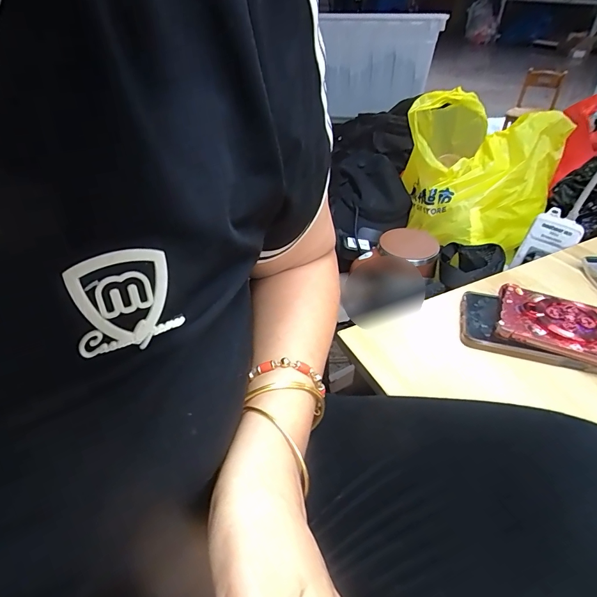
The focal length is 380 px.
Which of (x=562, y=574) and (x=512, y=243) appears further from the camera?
(x=512, y=243)

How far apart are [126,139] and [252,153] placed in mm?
50

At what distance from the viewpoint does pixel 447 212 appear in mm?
629

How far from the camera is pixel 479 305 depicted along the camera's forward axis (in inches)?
15.33

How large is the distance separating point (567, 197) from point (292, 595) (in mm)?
766

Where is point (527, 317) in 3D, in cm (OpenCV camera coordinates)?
(21.0, 1.8, 35.3)

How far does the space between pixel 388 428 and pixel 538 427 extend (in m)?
0.08

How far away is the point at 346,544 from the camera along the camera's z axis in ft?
0.66

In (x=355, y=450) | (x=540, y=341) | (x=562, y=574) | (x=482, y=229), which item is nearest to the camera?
(x=562, y=574)

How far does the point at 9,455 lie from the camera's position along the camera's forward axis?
14.6 cm

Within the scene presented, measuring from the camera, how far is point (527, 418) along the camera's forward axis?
20.1 centimetres

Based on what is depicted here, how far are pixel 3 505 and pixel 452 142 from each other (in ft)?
2.75

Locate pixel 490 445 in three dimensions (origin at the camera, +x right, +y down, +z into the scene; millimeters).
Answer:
(99, 76, 198)

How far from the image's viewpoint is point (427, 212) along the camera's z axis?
2.111 ft

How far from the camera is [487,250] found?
1.907 ft

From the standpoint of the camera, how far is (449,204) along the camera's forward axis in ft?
2.05

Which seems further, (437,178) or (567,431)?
(437,178)

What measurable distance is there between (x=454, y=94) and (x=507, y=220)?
26.4 cm

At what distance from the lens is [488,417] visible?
212 mm

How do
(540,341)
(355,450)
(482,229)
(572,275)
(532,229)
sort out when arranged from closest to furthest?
(355,450) < (540,341) < (572,275) < (532,229) < (482,229)

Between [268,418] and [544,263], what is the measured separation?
1.402 feet

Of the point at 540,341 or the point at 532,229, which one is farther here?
the point at 532,229

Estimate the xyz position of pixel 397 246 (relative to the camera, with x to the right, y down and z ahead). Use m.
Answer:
(0.146, -0.077, 0.566)
